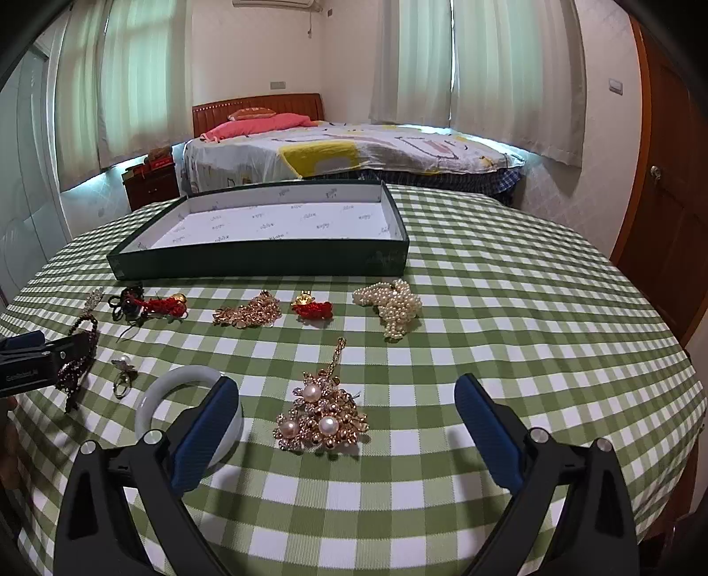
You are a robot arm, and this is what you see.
**What is the distance between the camera and the spot at [521, 320] in cm?**
That's 18.7 cm.

**What's the distance from my viewpoint to the spot at [527, 411] in cm?**
About 12.5 cm from the camera.

**am i right that the spot at [452, 198] is further from camera than the spot at [553, 208]**
No

**For this image, determine the depth of the spot at [304, 95]. Report lengths in cm.**
223.2 cm.

